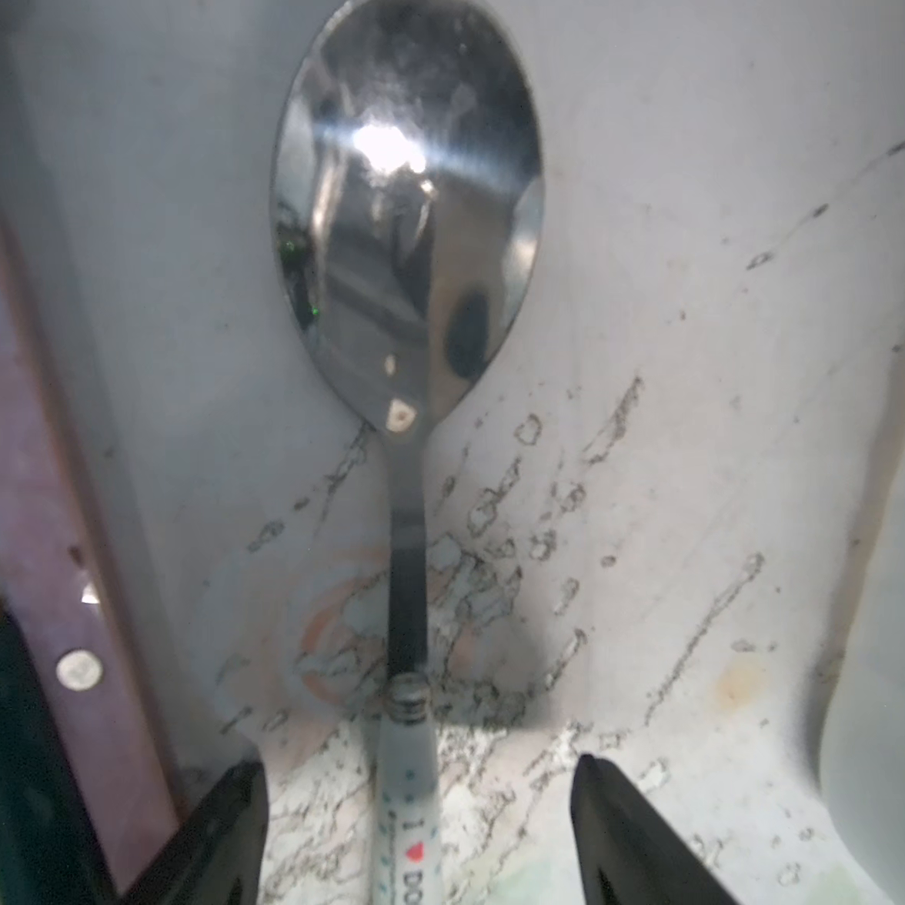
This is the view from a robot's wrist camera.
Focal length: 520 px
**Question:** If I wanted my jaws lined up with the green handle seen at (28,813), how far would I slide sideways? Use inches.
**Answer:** Approximately 2.1 in left.

